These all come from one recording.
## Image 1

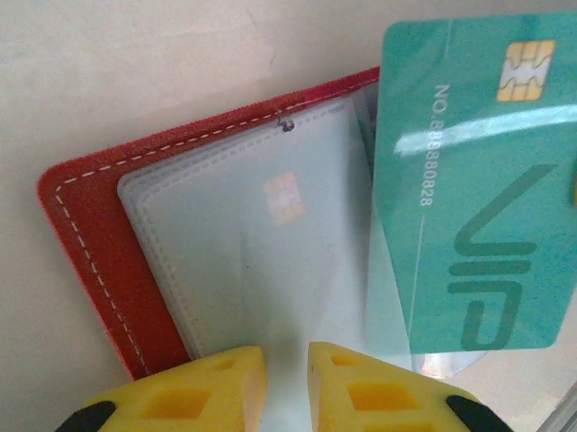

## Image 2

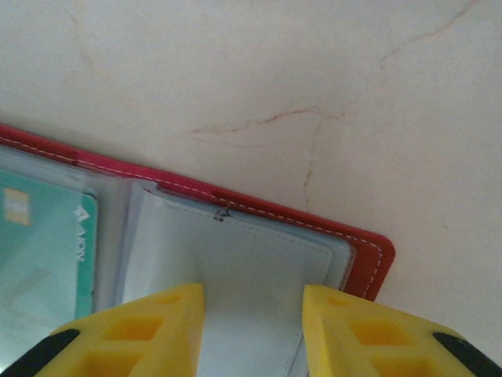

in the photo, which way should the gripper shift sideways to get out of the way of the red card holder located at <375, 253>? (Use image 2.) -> Left
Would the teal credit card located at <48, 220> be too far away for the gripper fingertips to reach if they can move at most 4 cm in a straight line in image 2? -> Yes
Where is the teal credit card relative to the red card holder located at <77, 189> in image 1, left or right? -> Right
